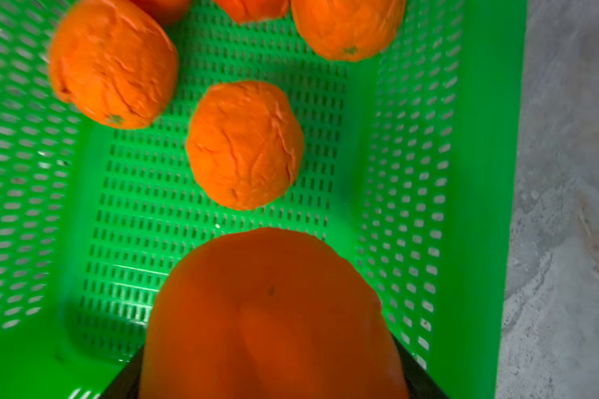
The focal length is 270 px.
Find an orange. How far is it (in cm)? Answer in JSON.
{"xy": [112, 55], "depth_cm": 14.9}
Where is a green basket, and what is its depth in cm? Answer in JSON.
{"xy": [39, 213], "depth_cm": 17.6}
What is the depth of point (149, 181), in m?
0.20
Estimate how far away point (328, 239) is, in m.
0.19
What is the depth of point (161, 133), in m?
0.20
